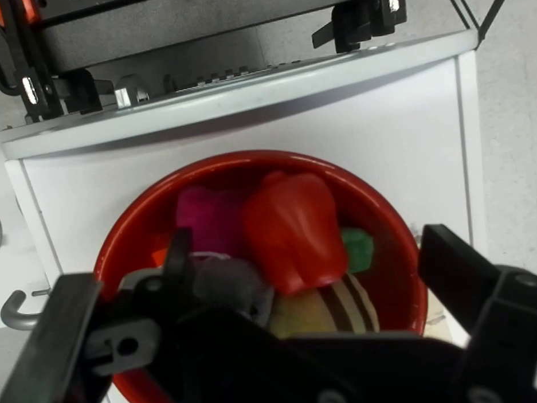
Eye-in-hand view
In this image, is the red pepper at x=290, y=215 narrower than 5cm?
yes

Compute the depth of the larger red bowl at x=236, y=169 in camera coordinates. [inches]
8in

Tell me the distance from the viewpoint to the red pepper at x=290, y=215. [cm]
17cm

